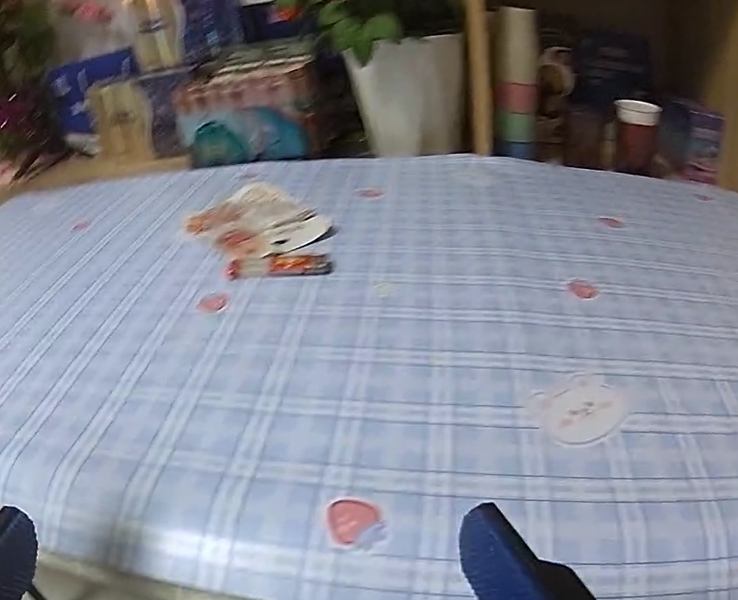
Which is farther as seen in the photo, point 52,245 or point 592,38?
point 592,38

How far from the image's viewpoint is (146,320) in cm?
39.3

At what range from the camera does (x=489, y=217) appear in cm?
52.6

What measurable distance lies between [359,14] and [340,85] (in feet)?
0.874

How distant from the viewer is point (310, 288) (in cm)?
42.0

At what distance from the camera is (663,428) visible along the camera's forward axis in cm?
27.6

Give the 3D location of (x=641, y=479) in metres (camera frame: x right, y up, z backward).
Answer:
(0.151, -0.088, -0.247)

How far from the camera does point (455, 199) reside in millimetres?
566

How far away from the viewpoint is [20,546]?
0.082m

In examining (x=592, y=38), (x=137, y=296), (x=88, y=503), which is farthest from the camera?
(x=592, y=38)

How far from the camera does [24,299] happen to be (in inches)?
17.22

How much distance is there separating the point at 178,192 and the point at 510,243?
42.5cm

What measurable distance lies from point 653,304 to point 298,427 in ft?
0.972

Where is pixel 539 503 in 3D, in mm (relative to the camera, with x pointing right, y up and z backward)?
(88, -96, -241)

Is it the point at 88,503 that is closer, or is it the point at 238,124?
the point at 88,503

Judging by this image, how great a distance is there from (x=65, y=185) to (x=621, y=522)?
102.2 centimetres

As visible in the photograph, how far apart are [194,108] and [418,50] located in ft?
1.083

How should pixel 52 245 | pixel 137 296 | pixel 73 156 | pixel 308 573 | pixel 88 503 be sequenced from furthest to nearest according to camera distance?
pixel 73 156 → pixel 52 245 → pixel 137 296 → pixel 88 503 → pixel 308 573

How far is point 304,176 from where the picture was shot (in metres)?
0.659

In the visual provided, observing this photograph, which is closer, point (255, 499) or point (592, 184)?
point (255, 499)

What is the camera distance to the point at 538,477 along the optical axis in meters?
0.254

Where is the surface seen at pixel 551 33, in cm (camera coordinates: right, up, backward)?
(31.7, 43.4, -75.7)
